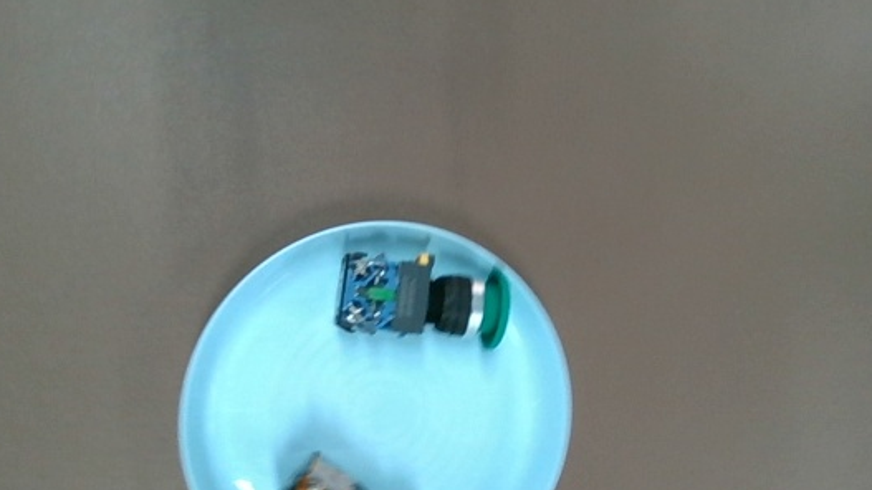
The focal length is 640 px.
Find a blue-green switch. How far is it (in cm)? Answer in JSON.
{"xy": [412, 298], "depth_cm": 28.4}
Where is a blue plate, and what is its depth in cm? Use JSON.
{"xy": [230, 403], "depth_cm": 29.6}
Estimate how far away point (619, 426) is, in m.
0.340
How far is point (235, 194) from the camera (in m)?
0.296
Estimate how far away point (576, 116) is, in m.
0.329
